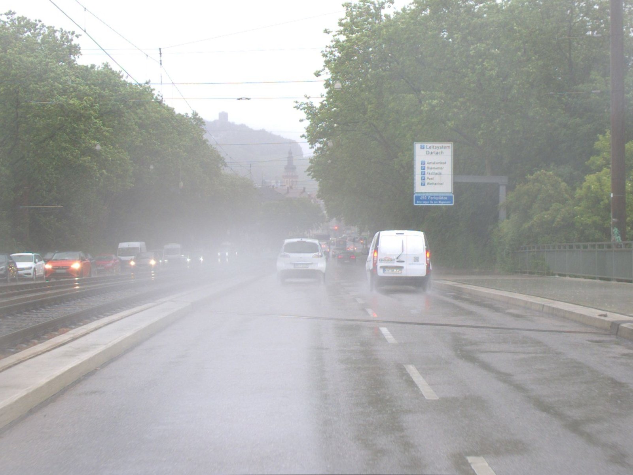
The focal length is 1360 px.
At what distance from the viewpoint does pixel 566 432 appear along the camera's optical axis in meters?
9.90

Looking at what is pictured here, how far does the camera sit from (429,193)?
66256mm

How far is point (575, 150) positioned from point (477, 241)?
38.3ft

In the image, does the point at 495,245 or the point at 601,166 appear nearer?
the point at 601,166

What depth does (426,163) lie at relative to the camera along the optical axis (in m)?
65.9

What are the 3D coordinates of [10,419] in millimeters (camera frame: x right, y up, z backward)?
(-2185, -1293, -9714)

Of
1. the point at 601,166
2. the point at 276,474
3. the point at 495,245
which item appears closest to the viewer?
the point at 276,474

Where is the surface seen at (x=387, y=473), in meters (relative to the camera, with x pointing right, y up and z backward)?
(0.43, -1.42, -8.22)

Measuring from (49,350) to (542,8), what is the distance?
56.8m

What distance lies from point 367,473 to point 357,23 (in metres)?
63.9

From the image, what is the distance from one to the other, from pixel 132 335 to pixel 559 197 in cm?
3893

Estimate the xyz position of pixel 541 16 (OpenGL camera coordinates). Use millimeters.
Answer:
(10865, 10610, -65224)

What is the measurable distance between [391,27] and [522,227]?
15380 millimetres

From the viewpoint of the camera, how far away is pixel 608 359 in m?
15.7

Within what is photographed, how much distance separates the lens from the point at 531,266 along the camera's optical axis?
189 ft

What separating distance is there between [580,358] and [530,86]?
2017 inches

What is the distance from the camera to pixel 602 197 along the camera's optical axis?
5230 centimetres

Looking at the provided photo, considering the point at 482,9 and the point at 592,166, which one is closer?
the point at 592,166

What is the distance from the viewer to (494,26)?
224ft

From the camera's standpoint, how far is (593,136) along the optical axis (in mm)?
58302

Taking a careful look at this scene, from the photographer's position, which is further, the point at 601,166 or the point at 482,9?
the point at 482,9

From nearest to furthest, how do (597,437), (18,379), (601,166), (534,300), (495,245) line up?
(597,437) → (18,379) → (534,300) → (601,166) → (495,245)

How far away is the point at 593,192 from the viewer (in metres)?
53.4
